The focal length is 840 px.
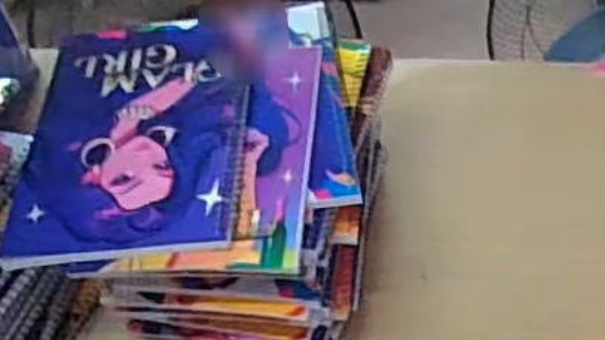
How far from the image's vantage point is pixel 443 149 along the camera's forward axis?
792 mm

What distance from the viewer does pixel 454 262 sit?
699 mm

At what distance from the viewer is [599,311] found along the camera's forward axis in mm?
640

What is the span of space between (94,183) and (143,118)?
0.206 ft

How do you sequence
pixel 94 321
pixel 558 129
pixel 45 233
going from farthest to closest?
pixel 558 129 > pixel 94 321 > pixel 45 233

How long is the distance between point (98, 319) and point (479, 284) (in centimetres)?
31.7

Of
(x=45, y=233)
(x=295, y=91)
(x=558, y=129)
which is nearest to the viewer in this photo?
(x=45, y=233)

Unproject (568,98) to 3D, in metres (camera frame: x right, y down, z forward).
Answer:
(0.277, -0.074, 0.847)

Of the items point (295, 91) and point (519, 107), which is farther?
point (519, 107)

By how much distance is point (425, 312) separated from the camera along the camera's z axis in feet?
2.210

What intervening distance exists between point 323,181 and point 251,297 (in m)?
0.099

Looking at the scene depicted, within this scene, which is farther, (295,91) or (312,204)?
(295,91)

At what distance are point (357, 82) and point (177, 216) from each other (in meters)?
0.184

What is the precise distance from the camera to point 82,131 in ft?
1.992

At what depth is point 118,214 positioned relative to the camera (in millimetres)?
552

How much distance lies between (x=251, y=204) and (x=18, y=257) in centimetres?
14.8

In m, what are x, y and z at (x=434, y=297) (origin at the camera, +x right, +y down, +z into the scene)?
(0.109, 0.105, 0.681)

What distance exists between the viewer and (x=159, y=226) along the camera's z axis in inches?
21.19

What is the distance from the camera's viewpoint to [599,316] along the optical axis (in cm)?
63.4

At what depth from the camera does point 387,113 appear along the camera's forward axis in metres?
0.819

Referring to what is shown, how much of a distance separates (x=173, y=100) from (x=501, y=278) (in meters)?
0.297

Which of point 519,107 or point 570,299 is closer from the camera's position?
point 570,299

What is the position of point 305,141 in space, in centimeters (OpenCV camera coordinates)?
(0.2, -2.0, 58.4)
